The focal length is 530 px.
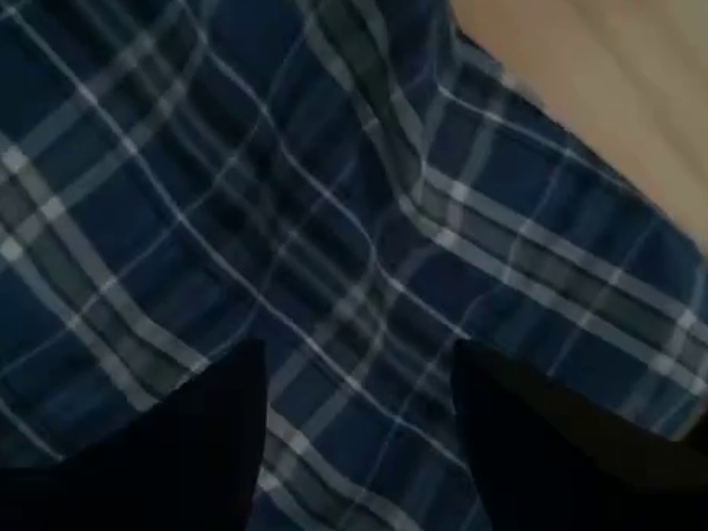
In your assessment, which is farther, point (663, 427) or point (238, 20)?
point (663, 427)

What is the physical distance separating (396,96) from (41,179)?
11.6 centimetres

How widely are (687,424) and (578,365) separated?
2.03 inches

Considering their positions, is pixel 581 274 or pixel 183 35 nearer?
pixel 183 35

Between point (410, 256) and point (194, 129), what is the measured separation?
0.275ft

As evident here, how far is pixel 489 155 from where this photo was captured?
0.627 feet

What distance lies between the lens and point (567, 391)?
83 mm

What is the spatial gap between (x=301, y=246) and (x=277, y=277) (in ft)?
0.043

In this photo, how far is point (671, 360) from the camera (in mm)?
208

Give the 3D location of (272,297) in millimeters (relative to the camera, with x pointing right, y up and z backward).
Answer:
(-28, -11, -177)

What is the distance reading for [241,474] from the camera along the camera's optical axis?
0.080 meters

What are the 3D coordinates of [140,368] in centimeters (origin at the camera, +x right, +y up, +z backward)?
(-7.0, -3.4, -16.8)

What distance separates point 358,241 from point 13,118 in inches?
4.49

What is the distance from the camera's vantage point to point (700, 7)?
0.206 meters

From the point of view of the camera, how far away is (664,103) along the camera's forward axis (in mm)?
206

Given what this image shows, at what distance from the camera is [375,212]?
18.1 centimetres

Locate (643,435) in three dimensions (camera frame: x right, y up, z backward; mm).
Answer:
(36, -21, -69)

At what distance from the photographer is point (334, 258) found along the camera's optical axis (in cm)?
17.9

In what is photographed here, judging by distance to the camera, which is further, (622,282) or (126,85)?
(622,282)

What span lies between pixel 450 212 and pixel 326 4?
8.1 centimetres

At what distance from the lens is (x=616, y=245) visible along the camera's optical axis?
0.203 m
